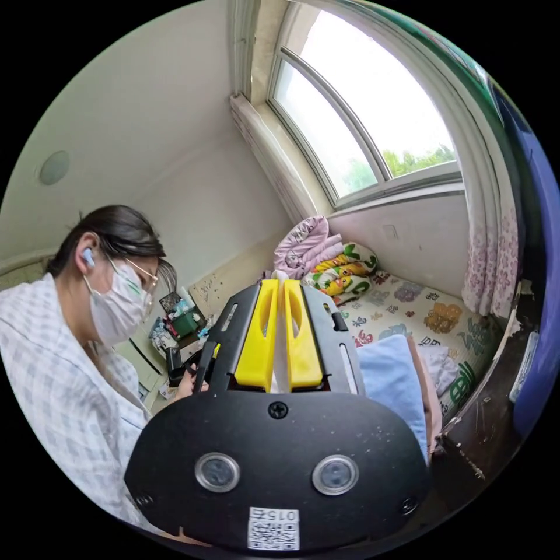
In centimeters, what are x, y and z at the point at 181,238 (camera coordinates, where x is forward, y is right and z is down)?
(225.6, -157.4, -70.7)

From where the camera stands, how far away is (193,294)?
2.462 metres

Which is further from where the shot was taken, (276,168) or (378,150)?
(276,168)

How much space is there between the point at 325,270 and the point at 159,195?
2.799 m

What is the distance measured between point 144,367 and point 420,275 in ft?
12.139

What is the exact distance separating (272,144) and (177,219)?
1.782m

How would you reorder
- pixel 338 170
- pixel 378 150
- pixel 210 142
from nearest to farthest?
1. pixel 378 150
2. pixel 338 170
3. pixel 210 142

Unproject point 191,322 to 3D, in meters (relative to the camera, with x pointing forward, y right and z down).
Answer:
(2.243, -1.380, 0.583)

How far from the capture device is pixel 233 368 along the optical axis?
0.062 m

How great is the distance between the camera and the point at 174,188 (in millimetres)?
2027

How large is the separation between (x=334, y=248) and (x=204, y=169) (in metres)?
2.346

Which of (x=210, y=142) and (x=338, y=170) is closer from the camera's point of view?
(x=338, y=170)

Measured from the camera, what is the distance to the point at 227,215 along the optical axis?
7.431 ft

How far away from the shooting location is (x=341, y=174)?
58.17 inches

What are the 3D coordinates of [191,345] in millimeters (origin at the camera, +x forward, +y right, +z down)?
(2004, -1268, 862)

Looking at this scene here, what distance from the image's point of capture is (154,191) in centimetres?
197.1

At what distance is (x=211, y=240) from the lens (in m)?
2.325

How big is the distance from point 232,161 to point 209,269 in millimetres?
1728

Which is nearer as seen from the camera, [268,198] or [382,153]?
[382,153]

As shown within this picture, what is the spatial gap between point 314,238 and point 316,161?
116.4cm

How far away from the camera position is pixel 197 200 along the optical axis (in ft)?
7.035

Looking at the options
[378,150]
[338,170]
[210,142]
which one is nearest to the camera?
[378,150]

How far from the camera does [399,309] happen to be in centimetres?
82.8
